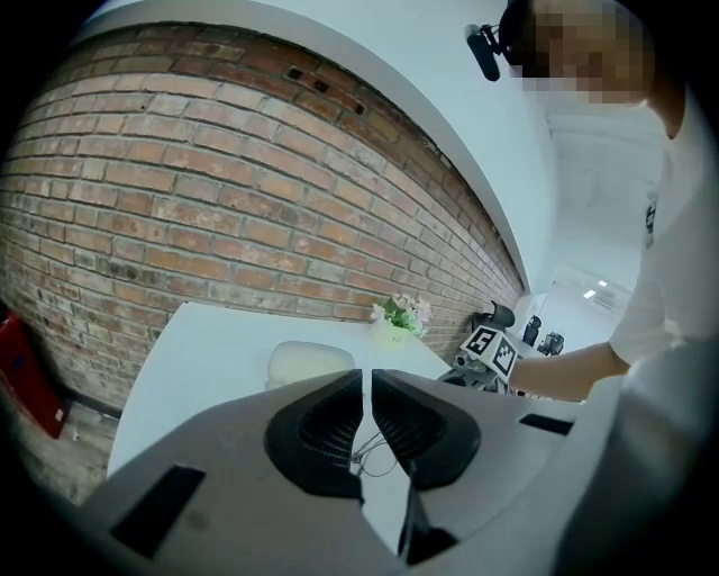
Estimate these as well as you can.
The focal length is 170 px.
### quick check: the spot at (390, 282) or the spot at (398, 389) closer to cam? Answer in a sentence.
Between the spot at (390, 282) and the spot at (398, 389), the one that comes first in depth is the spot at (398, 389).

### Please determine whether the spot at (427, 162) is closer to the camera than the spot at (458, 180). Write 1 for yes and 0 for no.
1

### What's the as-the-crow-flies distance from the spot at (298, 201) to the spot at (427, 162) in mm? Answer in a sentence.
The distance of the spot at (298, 201) from the spot at (427, 162) is about 459 mm.

